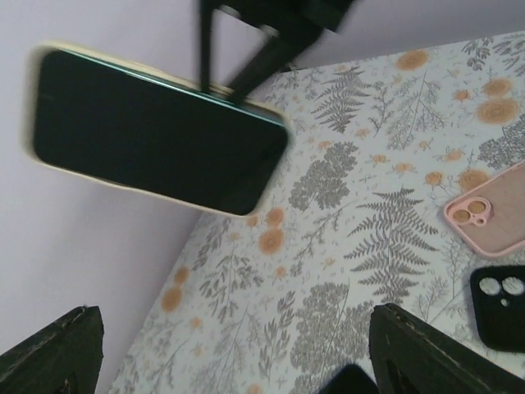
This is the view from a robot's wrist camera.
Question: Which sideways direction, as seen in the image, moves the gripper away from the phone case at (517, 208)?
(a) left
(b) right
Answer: a

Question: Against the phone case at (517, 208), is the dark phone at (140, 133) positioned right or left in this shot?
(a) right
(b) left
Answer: b

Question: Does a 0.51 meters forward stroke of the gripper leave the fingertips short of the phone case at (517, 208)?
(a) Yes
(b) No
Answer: b

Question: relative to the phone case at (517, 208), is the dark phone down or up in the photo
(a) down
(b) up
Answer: b

